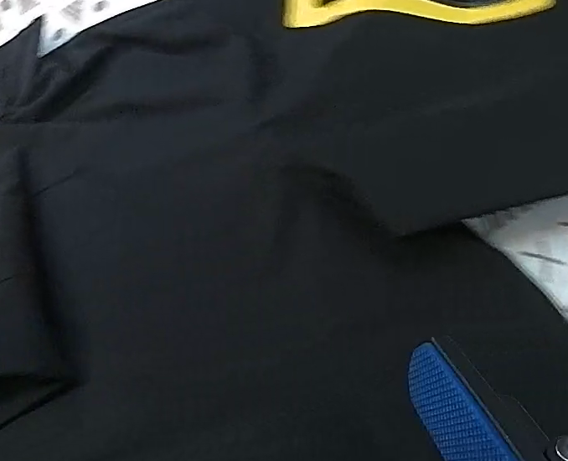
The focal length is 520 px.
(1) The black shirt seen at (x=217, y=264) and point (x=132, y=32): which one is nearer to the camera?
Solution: The black shirt seen at (x=217, y=264)
